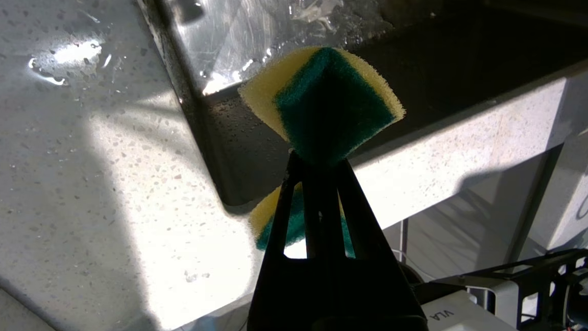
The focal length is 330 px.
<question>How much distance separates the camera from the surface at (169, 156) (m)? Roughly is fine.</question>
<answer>Somewhere near 0.21m.</answer>
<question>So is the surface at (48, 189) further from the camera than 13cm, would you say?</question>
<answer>Yes</answer>
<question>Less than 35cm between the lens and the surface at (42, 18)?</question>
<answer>Yes</answer>
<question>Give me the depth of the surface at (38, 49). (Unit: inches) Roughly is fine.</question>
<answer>The surface at (38, 49) sits about 6in away.</answer>
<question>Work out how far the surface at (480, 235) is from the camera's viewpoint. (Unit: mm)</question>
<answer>I'd say 776mm.</answer>
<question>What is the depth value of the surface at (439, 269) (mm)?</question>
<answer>995mm.</answer>
